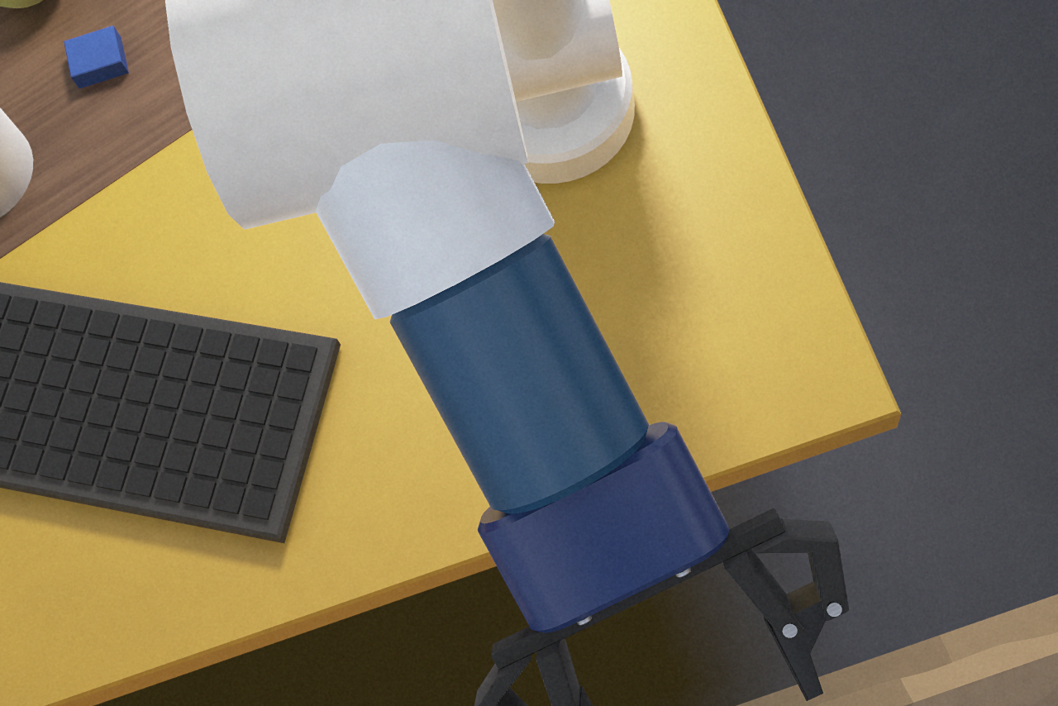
Q: What gripper opening do I need for the block at <96, 57>? Report lengths in cm.
A: Side to side, the width of the block at <96, 57> is about 3.9 cm.
Q: Depth estimate for the block at <96, 57>, please. Report lengths in cm.
A: The camera is separated from the block at <96, 57> by 106.0 cm.
